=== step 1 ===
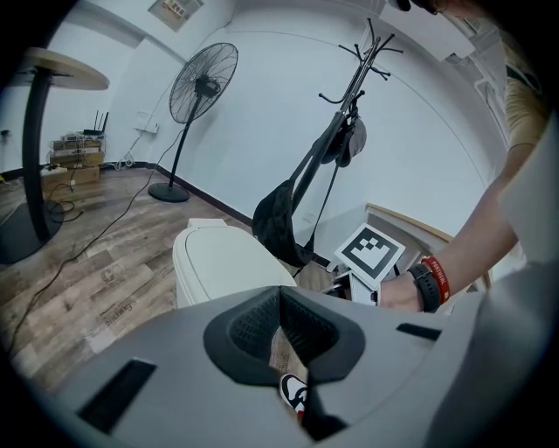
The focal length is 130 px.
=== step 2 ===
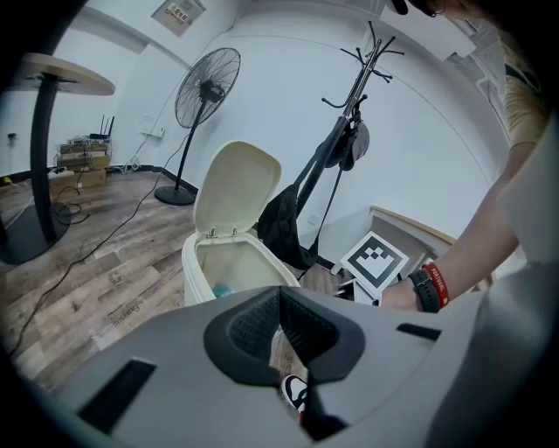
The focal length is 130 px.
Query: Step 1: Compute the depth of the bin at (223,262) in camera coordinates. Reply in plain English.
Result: Depth: 25.2 cm.
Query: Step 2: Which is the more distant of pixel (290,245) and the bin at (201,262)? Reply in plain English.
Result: Pixel (290,245) is farther.
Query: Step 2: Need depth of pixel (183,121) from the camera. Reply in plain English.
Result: Roughly 90.5 cm from the viewpoint.
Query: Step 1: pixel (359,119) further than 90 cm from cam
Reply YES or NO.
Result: NO
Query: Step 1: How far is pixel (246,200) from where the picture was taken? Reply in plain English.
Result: Roughly 136.9 cm.
